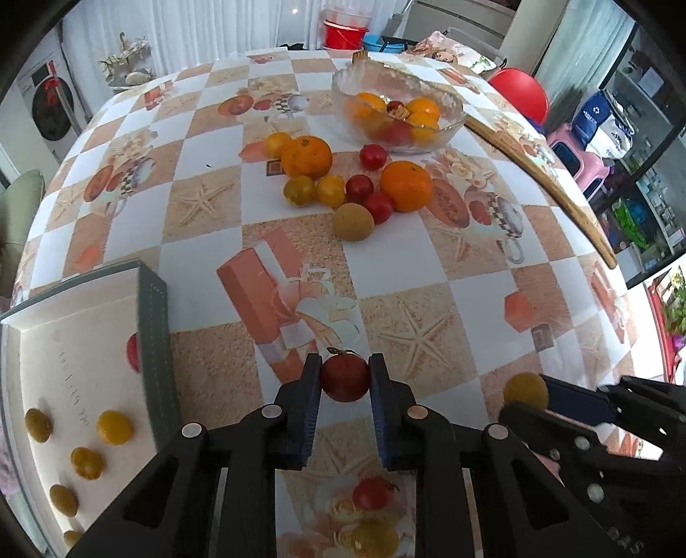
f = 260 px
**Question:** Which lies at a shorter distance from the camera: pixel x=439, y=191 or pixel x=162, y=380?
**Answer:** pixel x=162, y=380

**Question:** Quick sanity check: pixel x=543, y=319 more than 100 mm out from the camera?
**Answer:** yes

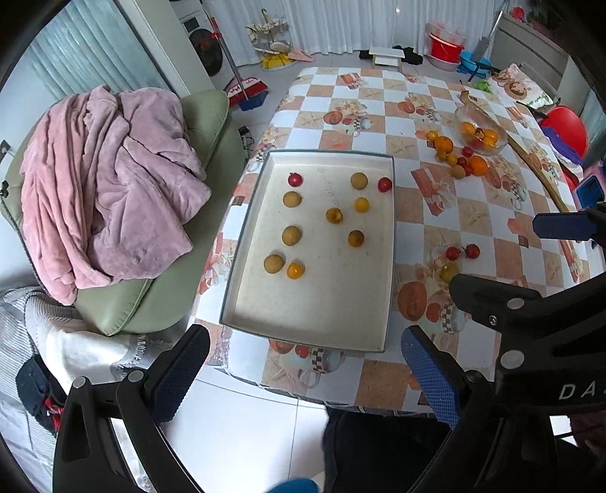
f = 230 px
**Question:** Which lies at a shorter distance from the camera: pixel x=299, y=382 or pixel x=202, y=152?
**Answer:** pixel x=299, y=382

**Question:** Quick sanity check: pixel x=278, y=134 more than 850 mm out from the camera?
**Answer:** no

